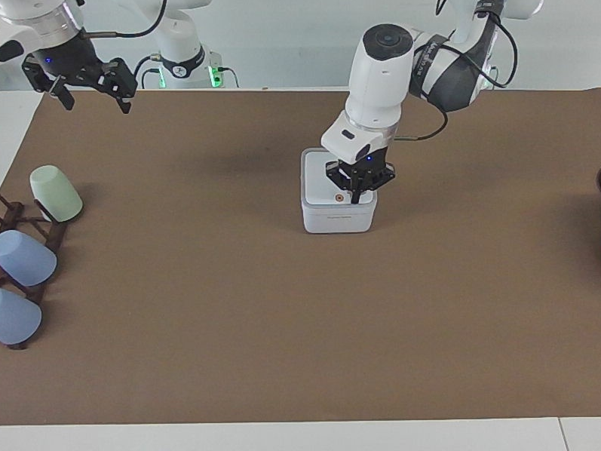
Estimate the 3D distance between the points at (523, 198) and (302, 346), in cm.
59.3
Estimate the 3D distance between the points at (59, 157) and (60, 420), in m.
0.592
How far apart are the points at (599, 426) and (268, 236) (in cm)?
69.1
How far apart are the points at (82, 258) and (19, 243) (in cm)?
13.6
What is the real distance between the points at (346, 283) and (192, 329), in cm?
30.6
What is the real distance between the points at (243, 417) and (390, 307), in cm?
33.0
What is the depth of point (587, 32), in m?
1.897
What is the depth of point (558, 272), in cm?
95.1
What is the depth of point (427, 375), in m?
0.833
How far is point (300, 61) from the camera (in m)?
1.956
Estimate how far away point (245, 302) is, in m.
0.902
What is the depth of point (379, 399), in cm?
80.6
